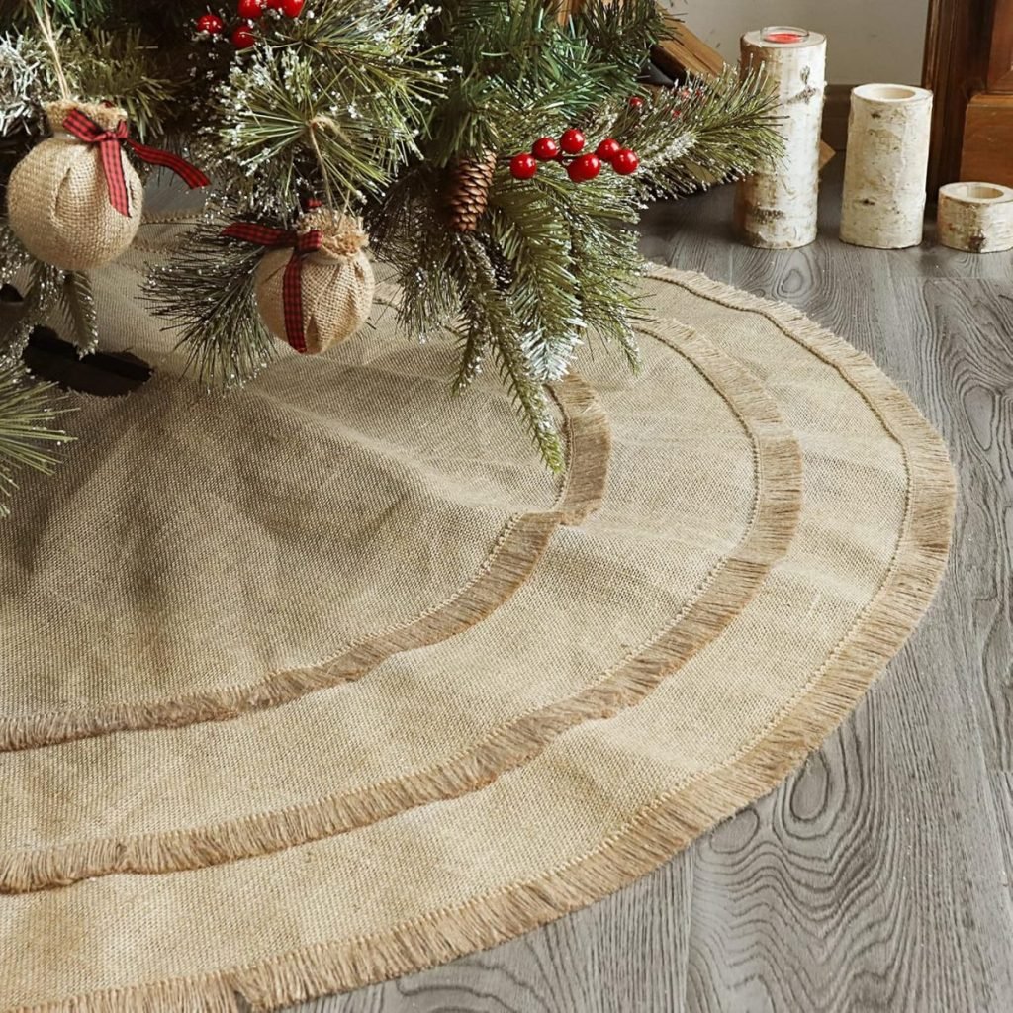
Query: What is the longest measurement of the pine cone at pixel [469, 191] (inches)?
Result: I'd say 2.1 in.
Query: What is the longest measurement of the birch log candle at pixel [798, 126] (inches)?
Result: I'd say 8.3 in.
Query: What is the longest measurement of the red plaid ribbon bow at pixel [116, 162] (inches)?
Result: I'd say 3.5 in.
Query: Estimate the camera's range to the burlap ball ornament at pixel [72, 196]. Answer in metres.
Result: I'd say 1.168 m.
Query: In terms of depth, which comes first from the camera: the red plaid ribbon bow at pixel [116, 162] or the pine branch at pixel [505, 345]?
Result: the red plaid ribbon bow
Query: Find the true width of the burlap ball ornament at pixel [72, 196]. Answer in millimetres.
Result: Looks like 77 mm.
